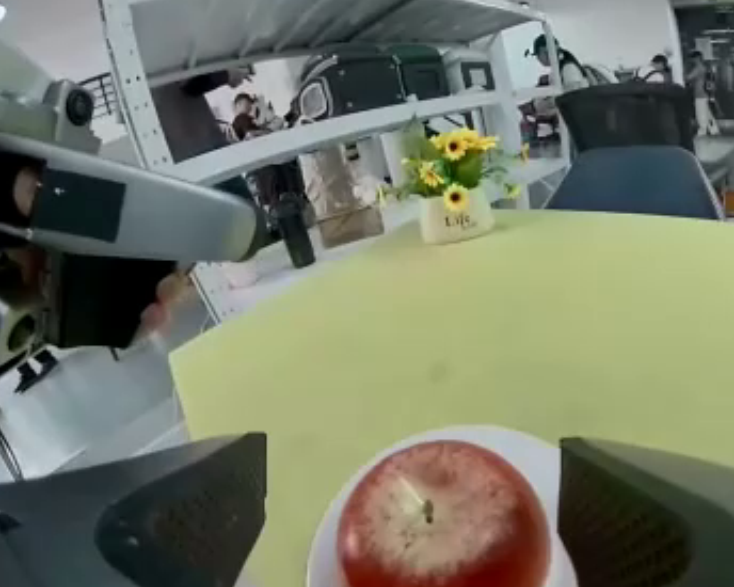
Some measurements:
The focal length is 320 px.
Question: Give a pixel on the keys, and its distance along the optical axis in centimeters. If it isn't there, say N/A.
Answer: N/A

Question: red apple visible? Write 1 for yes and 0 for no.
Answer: 1

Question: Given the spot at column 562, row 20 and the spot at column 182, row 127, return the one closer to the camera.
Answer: the spot at column 182, row 127

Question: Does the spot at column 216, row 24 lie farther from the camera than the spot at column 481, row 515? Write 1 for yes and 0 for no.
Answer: 1

